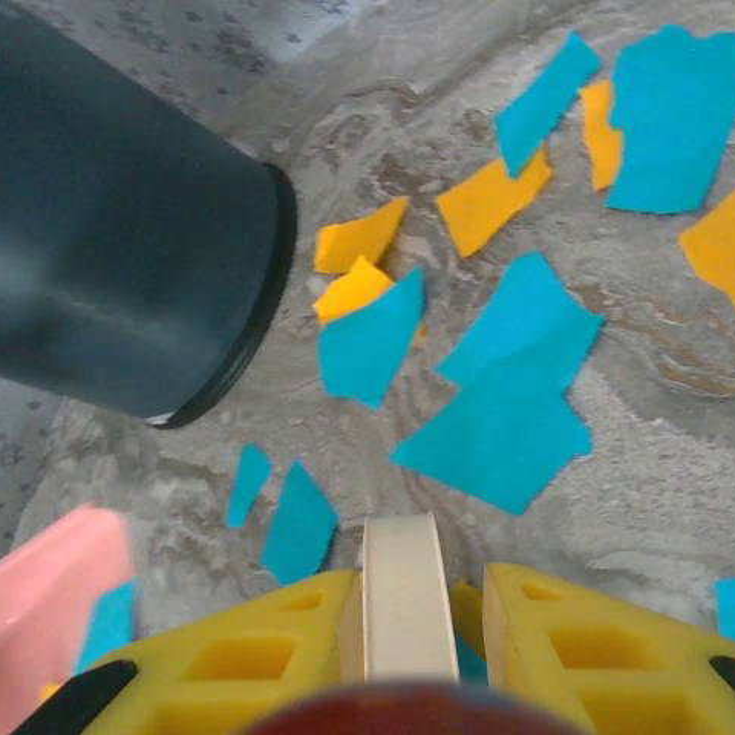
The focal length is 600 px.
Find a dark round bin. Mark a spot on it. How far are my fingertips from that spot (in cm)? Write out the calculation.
Where the fingertips would meet: at (422, 594), depth ~ 9.3 cm
Dark round bin: at (109, 248), depth ~ 34.6 cm
Ahead = object depth - fingertip depth = 34.6 - 9.3 = 25.3 cm
Right of the fingertips ~ -17.9 cm
Down from the fingertips ~ -10.5 cm
Straight-line distance = sqrt(ahead**2 + right**2 + down**2) = sqrt(25.3**2 + (-17.9)**2 + (-10.5)**2) = 32.7 cm
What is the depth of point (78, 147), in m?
0.33
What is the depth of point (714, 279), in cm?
21.8
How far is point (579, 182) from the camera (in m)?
0.27
